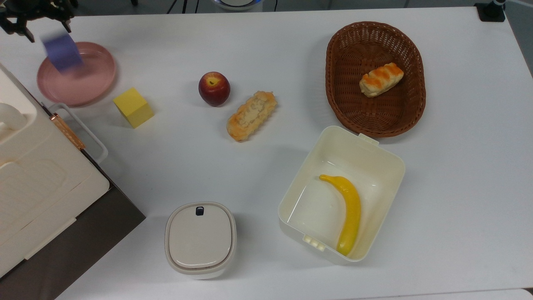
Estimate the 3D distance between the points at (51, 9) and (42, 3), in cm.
4.1
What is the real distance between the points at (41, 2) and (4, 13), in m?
0.078
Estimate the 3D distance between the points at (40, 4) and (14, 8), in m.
0.054
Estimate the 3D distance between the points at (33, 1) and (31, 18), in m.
0.071
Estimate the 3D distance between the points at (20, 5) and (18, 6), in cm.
0.6
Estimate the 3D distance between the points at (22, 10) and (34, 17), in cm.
5.8
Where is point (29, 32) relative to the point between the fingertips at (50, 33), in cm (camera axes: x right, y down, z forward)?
-3.4, 0.4, -2.2
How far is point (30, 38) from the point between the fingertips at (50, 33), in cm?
4.3
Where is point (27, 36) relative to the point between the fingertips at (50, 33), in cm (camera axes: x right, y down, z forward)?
-3.3, 1.6, -3.1
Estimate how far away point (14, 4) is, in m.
0.705
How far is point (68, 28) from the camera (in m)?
0.838
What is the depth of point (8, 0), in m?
0.692
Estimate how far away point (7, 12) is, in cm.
74.5
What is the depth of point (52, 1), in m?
0.765
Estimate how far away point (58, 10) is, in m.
0.806
